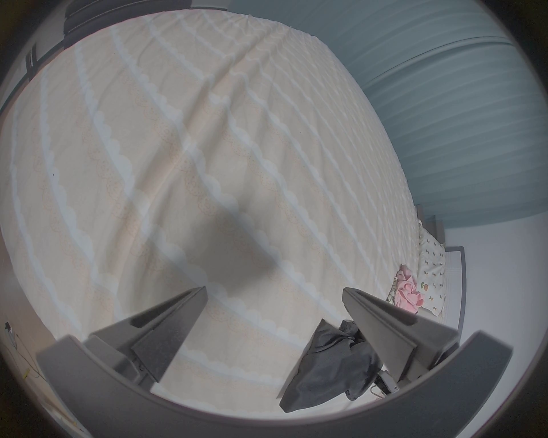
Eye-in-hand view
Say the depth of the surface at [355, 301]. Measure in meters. I'd estimate 0.072 meters.
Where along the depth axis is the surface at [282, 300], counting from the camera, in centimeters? Approximately 18.3 centimeters.
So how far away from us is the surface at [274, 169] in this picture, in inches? Somewhere near 7.8 inches.
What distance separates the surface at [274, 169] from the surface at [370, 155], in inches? Around 17.0 inches.
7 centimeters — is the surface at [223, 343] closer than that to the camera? no
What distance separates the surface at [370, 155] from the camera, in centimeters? The camera is 42.9 centimeters from the surface at [370, 155].
